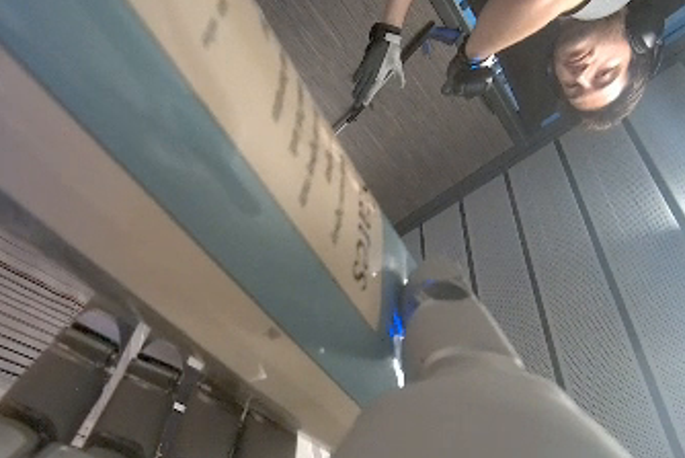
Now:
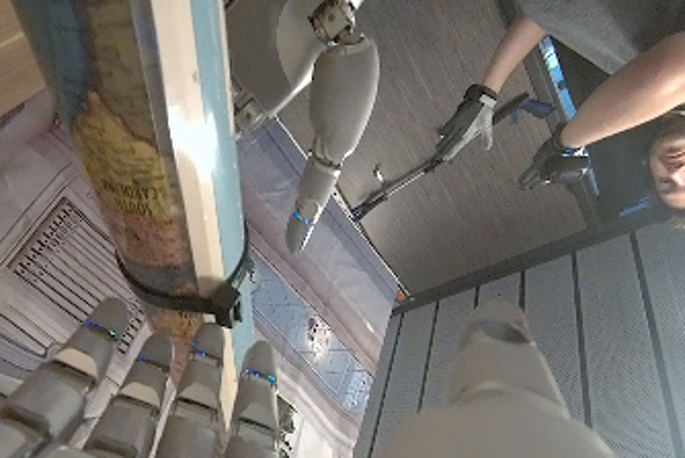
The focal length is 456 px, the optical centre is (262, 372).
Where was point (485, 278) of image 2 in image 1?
[426, 214]
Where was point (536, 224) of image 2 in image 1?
[465, 152]
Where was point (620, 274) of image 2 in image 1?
[552, 184]
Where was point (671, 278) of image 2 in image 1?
[600, 178]
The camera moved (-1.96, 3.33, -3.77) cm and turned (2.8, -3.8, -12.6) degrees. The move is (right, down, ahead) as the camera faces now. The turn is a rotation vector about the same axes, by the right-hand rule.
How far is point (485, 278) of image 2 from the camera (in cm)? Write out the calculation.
In image 1: (426, 214)
Lens distortion: small, but non-square pixels can throw off triangulation
Depth by eye ≈ 209.0 cm
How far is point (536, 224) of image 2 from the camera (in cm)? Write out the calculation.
In image 1: (465, 152)
Lens distortion: small, but non-square pixels can throw off triangulation
Depth by eye ≈ 195.4 cm
